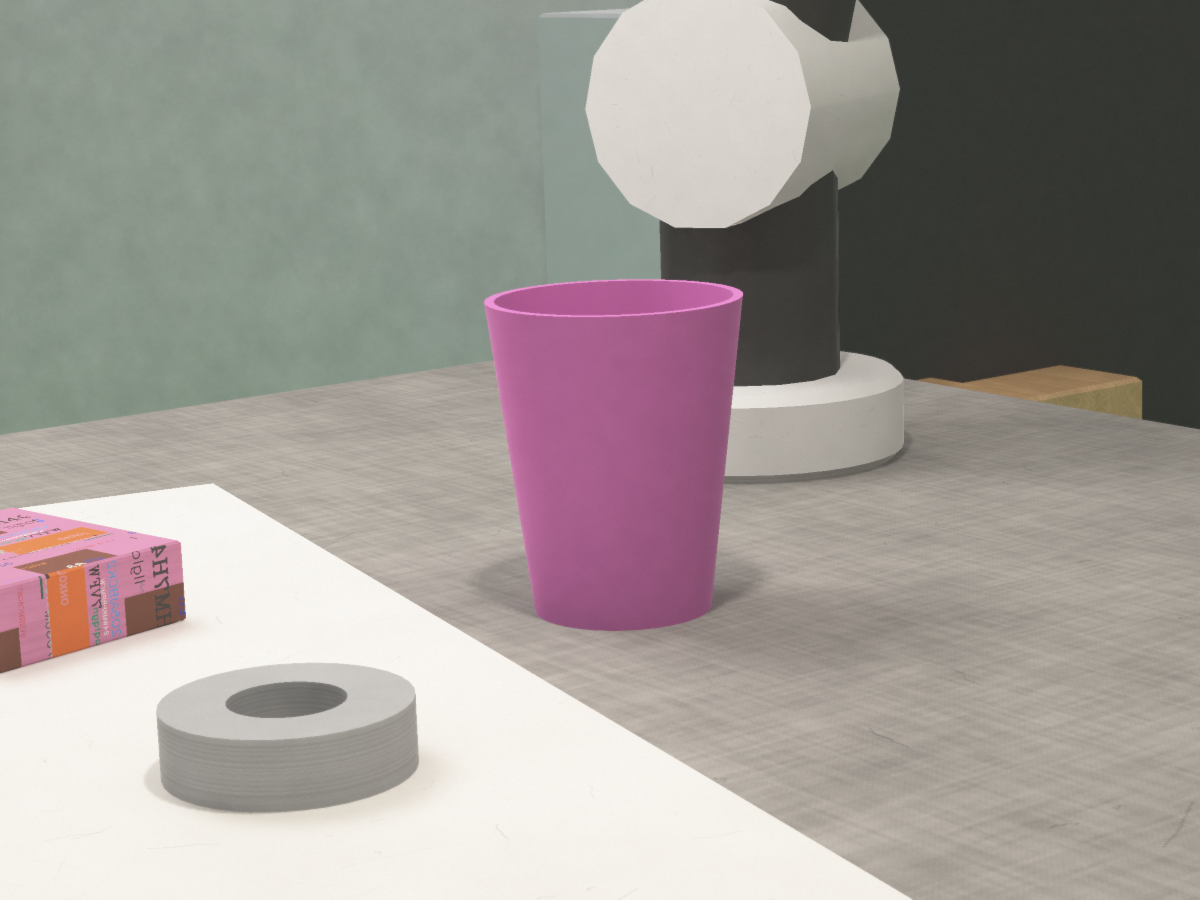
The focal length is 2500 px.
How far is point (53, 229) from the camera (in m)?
3.33
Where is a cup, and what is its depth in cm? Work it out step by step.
Pixel: (618, 442)
Endpoints: (509, 455), (726, 455)
Apparent span = 726 − 509 = 217 px
Actual span ≈ 6.8 cm
Depth = focal length × actual span ÷ apparent span = 2500 × 6.8 ÷ 217 = 78.3 cm
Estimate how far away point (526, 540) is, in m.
0.80
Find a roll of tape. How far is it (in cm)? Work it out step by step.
Pixel: (292, 753)
Endpoints: (158, 746), (416, 728)
Apparent span = √((416 − 158)² + (746 − 728)²) = 259 px
Actual span ≈ 6.6 cm
Depth = focal length × actual span ÷ apparent span = 2500 × 6.6 ÷ 259 = 63.7 cm
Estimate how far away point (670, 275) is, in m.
1.01
